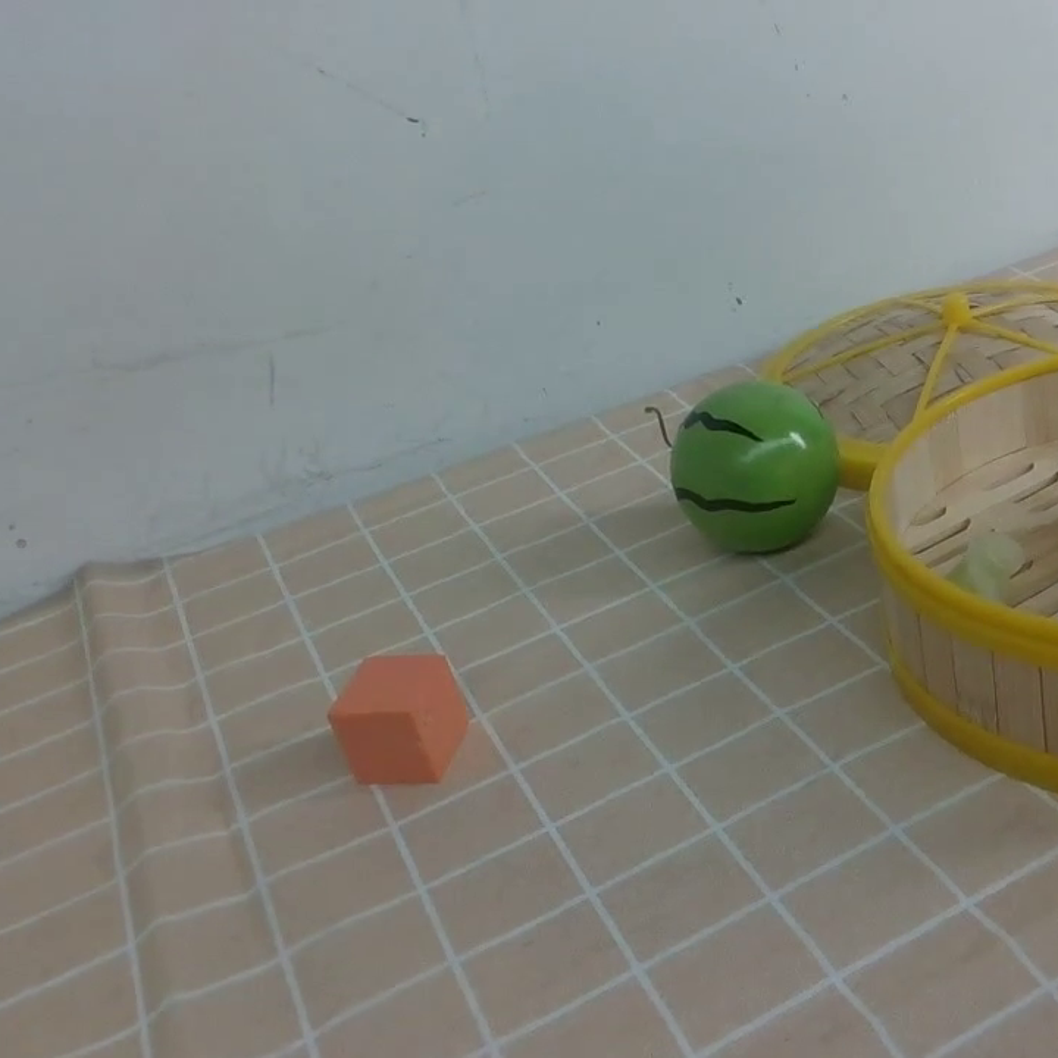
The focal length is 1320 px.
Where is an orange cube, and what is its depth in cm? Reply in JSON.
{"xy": [397, 714], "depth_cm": 48.8}
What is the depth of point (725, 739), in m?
0.50
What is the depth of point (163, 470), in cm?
69.5
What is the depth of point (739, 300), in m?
0.79
